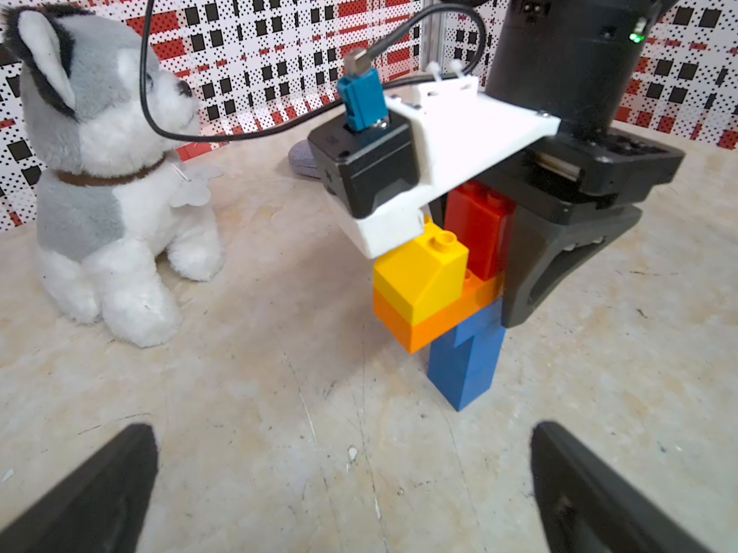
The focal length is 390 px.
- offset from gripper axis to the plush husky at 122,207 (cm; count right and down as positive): -16, 4
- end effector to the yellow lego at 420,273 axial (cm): 9
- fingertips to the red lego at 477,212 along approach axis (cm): 11
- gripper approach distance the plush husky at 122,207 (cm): 21
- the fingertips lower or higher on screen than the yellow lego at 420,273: lower
